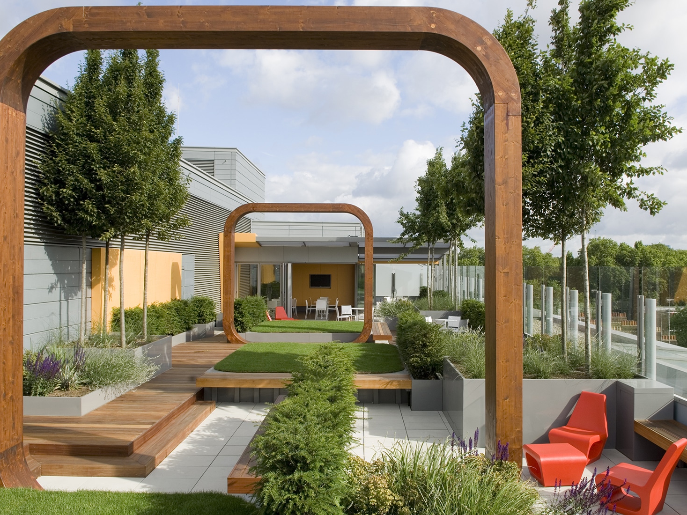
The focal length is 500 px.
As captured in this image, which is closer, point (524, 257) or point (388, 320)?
point (388, 320)

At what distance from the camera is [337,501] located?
3052mm

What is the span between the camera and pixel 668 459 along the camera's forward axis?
400 centimetres

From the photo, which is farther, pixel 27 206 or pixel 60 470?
pixel 27 206

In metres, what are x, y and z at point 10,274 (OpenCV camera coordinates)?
(-2.81, 0.14, 4.22)

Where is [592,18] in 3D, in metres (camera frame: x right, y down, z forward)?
(3.35, -3.22, 6.75)

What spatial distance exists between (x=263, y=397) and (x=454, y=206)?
10331mm

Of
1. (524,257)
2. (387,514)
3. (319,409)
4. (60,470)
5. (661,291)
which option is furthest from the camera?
(524,257)

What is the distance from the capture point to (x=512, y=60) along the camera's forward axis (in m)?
6.97

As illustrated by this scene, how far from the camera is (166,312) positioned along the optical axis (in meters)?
11.9

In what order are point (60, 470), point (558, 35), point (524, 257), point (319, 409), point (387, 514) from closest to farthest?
point (387, 514)
point (319, 409)
point (60, 470)
point (558, 35)
point (524, 257)

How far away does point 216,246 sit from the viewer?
19.1 metres

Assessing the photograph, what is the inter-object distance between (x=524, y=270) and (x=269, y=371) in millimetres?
6190

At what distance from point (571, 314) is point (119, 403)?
709 cm

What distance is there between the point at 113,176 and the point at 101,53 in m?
2.32

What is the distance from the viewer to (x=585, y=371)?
255 inches

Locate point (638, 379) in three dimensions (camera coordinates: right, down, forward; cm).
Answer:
(353, 146, 599)

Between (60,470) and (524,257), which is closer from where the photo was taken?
(60,470)

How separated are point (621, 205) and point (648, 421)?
10.2ft

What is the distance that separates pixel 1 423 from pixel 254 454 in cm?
229

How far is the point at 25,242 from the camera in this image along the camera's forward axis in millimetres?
7681

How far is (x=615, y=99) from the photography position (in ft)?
21.7

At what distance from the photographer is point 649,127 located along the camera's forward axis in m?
6.62
